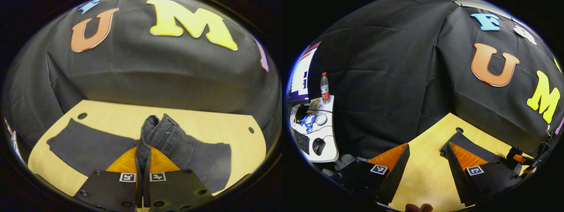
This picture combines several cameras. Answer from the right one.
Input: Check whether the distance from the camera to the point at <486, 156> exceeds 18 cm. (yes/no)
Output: Yes.
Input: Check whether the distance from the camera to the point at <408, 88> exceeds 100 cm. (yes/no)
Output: No.
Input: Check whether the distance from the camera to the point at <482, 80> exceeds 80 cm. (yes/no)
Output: No.
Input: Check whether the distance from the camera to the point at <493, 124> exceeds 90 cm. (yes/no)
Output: No.
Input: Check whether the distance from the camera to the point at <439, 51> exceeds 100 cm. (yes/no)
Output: No.
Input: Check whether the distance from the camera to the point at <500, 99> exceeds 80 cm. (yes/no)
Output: No.
